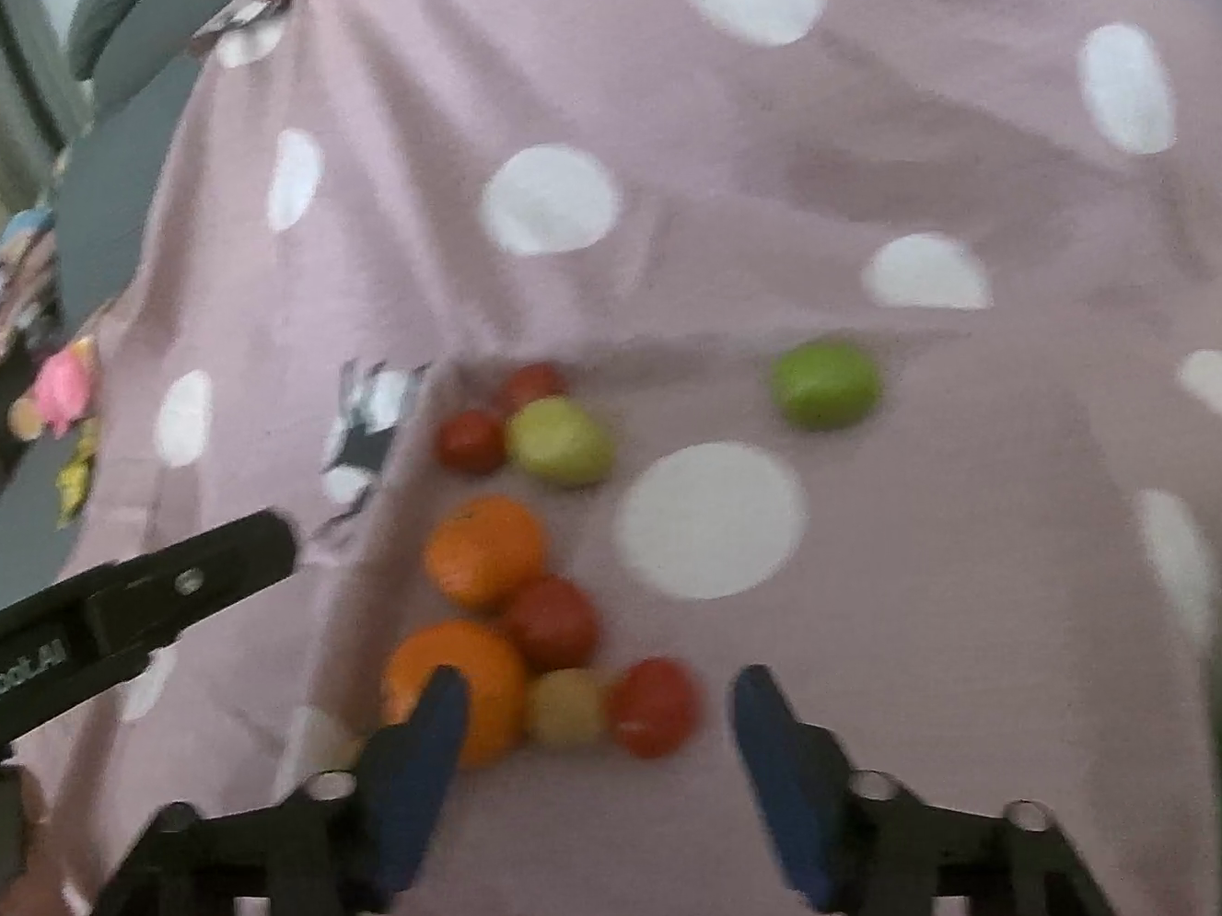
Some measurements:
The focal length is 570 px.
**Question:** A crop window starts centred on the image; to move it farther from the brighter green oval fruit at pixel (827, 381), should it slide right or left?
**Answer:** Left.

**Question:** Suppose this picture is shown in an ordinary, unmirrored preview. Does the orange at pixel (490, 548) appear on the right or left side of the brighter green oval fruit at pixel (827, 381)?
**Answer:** Left.

